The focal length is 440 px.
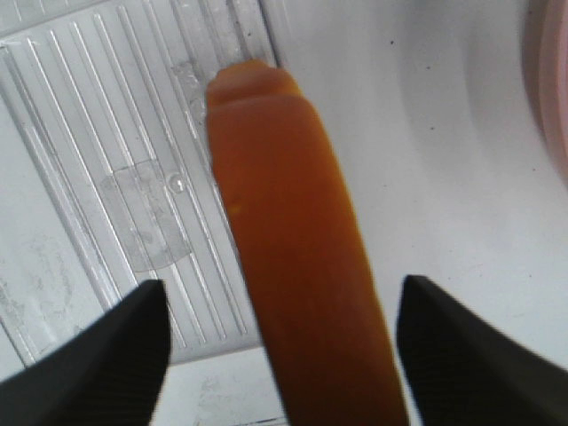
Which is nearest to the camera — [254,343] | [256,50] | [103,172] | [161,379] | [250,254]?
[250,254]

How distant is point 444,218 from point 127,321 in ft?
0.505

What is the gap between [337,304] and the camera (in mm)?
66

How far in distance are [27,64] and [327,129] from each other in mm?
134

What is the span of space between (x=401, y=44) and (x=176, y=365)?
0.634 ft

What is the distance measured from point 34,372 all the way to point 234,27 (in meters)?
0.147

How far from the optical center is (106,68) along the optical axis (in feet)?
0.626

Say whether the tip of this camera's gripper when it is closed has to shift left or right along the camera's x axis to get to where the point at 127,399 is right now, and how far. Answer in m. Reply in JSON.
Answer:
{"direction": "left", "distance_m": 0.032}

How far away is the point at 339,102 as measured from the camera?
0.190 meters

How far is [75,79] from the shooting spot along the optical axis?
0.193 m

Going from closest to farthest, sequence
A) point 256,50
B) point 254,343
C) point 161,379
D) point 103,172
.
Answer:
1. point 161,379
2. point 256,50
3. point 103,172
4. point 254,343

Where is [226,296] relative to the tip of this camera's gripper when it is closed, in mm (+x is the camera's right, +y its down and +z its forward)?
(-28, 20, 99)

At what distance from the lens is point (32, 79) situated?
0.639 ft

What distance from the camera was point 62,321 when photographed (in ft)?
0.759

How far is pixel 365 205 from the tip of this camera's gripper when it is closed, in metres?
0.095

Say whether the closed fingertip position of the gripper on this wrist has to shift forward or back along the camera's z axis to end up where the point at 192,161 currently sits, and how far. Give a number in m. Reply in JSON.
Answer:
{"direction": "forward", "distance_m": 0.080}

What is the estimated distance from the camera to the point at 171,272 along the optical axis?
0.715 ft

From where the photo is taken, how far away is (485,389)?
7.5 cm

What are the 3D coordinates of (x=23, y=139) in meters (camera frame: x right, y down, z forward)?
(-0.119, -0.025, 0.204)

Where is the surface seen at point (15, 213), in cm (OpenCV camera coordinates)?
(-12.9, 1.0, 21.5)

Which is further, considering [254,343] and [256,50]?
[254,343]

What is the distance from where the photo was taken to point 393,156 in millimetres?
195

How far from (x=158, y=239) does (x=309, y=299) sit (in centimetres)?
16.1

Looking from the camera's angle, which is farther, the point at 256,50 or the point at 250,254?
the point at 256,50

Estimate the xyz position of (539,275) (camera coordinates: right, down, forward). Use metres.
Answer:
(0.120, 0.038, 0.207)

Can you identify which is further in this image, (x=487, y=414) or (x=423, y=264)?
(x=423, y=264)

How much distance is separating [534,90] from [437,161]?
4.7 cm
